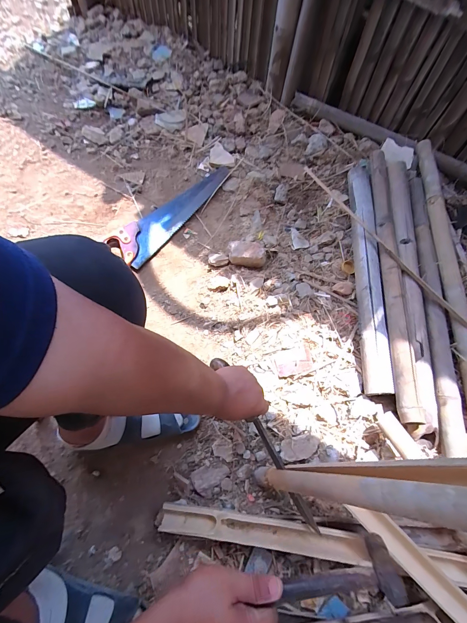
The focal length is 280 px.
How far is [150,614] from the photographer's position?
0.270 meters

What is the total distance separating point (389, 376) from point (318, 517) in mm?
309

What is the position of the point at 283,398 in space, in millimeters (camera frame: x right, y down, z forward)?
(111, 194, 615)

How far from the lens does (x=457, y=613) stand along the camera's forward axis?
1.359 ft

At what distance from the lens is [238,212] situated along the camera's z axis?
879 mm

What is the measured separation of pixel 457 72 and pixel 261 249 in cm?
86.4

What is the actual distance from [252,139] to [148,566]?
124.1 cm

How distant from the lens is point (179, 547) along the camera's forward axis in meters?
0.512

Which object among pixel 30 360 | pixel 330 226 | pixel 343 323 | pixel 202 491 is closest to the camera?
pixel 30 360

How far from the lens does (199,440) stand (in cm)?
58.6

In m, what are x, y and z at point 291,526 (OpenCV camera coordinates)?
(0.102, 0.376, 0.482)

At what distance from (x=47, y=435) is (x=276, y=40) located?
1474 mm

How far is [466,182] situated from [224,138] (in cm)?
88.8

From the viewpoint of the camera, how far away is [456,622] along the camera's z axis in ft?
1.347

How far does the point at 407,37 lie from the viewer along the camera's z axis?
0.878 m

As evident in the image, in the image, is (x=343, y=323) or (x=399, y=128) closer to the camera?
(x=343, y=323)

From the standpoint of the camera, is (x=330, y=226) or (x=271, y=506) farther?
(x=330, y=226)

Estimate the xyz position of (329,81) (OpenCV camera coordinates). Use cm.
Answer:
(37.4, -89.2, 106.9)

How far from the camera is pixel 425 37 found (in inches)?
34.04

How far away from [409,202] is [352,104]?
0.510 meters

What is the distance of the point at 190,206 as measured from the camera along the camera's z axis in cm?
86.6

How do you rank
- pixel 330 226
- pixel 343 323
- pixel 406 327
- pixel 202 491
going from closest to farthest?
pixel 202 491, pixel 406 327, pixel 343 323, pixel 330 226

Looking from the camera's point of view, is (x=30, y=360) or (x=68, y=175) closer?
(x=30, y=360)
